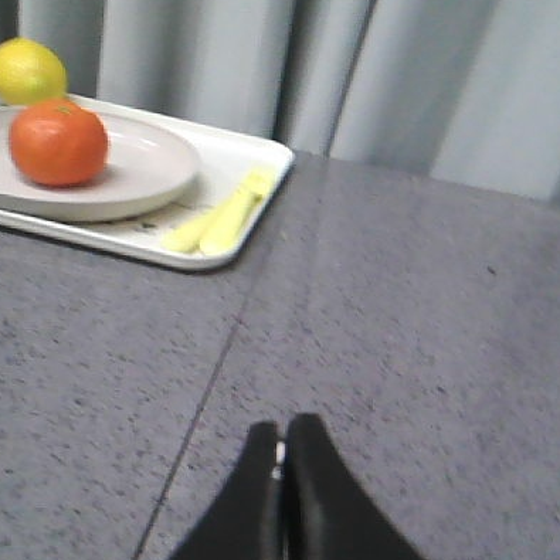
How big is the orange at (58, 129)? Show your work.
True size ~ 6.7 cm
Opposite edges: (58, 98), (58, 186)
Apparent size = 186 - 98 = 88 px
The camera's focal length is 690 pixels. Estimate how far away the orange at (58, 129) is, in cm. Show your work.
Distance from the camera = focal length * true size / apparent size = 690 * 6.7 / 88 = 52.5 cm
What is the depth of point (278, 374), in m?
0.368
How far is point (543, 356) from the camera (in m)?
0.421
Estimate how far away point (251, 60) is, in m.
0.651
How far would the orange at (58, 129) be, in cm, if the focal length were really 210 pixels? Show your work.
Distance from the camera = focal length * true size / apparent size = 210 * 6.7 / 88 = 16.0 cm
